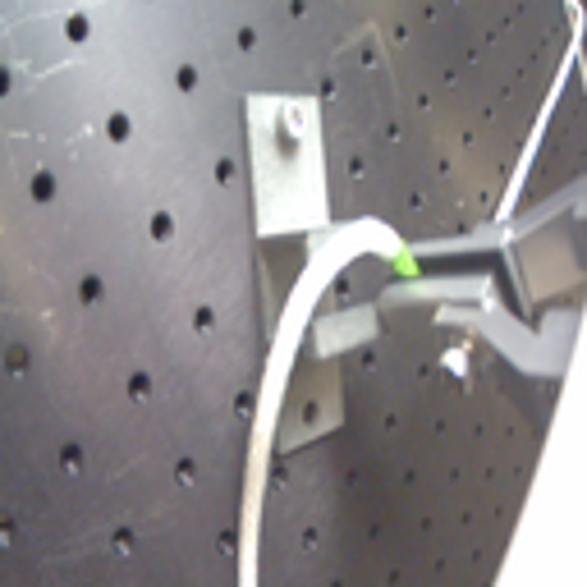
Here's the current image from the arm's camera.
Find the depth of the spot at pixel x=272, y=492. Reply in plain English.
The scene depth at the spot at pixel x=272, y=492 is 16.0 cm.

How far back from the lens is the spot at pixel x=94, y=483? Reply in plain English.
Measured from the camera, the spot at pixel x=94, y=483 is 12.4 cm away.

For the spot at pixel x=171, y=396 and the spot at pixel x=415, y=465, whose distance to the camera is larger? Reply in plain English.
For the spot at pixel x=171, y=396 versus the spot at pixel x=415, y=465, the deeper object is the spot at pixel x=415, y=465.

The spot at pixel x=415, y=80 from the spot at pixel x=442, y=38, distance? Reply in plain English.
The distance of the spot at pixel x=415, y=80 from the spot at pixel x=442, y=38 is about 3.0 cm.

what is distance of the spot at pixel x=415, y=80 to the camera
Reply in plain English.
In this image, the depth of the spot at pixel x=415, y=80 is roughly 19.9 cm.

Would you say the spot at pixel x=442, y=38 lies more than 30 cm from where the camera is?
no

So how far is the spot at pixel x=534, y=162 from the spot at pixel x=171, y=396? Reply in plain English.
distance from the spot at pixel x=534, y=162 to the spot at pixel x=171, y=396 is roughly 23.9 cm

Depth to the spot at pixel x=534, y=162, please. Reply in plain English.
The estimated depth of the spot at pixel x=534, y=162 from the camera is 26.8 cm.

